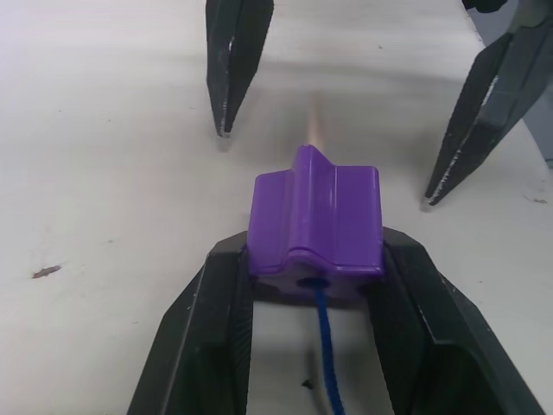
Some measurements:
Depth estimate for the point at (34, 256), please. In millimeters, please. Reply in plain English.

103 millimeters.

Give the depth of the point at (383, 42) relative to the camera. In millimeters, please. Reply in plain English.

Somewhere near 165 millimeters.

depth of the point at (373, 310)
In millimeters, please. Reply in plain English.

80 millimeters from the camera.

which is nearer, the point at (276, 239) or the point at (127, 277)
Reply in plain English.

That's the point at (276, 239).

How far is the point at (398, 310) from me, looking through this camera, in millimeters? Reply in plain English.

The camera is 67 millimeters from the point at (398, 310).

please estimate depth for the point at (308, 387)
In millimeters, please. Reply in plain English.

It's 82 millimeters away.

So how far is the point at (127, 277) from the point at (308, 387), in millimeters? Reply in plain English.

approx 60 millimeters

